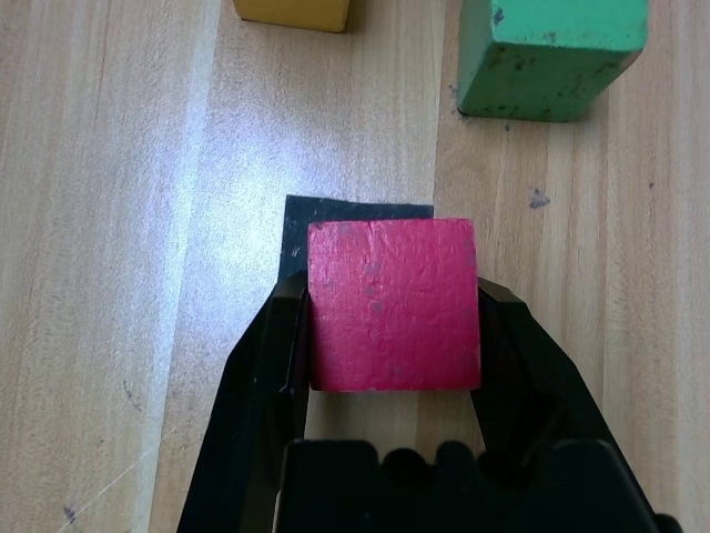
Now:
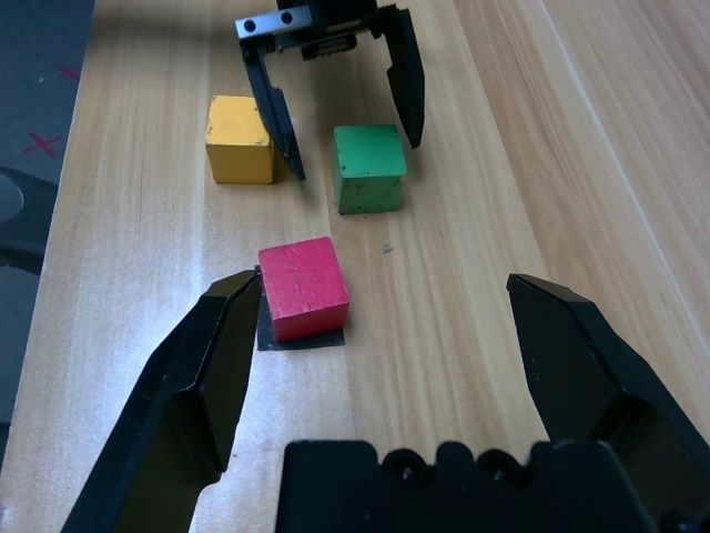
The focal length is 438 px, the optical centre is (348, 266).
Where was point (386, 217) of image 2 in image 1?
[550, 132]
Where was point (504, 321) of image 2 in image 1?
out of view
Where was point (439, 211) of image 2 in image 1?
[660, 135]
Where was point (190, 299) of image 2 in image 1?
[167, 241]
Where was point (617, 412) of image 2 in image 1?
on the gripper
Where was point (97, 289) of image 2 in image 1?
[21, 197]
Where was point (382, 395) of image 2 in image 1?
hidden
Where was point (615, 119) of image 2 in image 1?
out of view
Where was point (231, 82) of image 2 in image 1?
out of view
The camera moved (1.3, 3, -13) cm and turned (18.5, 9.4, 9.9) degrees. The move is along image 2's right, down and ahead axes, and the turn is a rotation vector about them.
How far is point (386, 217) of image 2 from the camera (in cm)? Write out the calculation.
Same point in image 1: (550, 132)
Lens distortion: small
Corrected for the turn = (550, 132) rotated by (-18.5, -9.4, -9.9) degrees = (449, 257)
Disparity in x = 449 - 386 = 63 px
Pixels from centre = 449 - 348 = 101 px
Depth = (focal length × move right - pixels from centre × move ahead) / disparity = (438 × 1.3 - 101 × (-13)) / 63 = (569.4 - (-1313)) / 63 = 1882.4 / 63 = 29.9 cm
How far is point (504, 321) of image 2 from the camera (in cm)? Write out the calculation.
Same point in image 1: out of view, so can't triangulate
Estimated depth ≈ 26.8 cm
